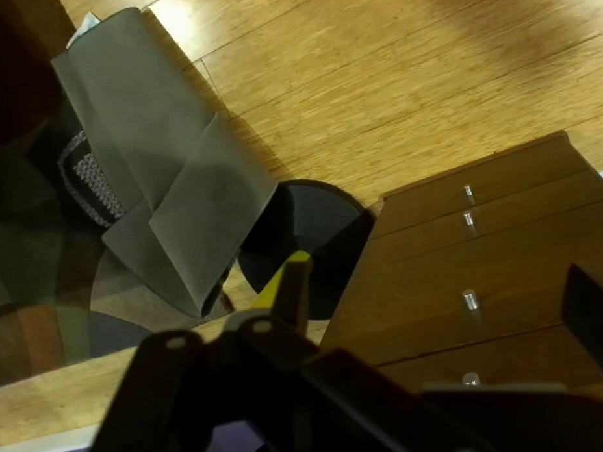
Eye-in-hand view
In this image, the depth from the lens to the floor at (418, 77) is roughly 35.8 inches.
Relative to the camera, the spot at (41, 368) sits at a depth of 61.9 inches.
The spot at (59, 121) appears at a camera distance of 45.9 inches.
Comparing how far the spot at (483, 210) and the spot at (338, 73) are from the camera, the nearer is the spot at (483, 210).
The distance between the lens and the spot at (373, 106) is 37.7 inches.
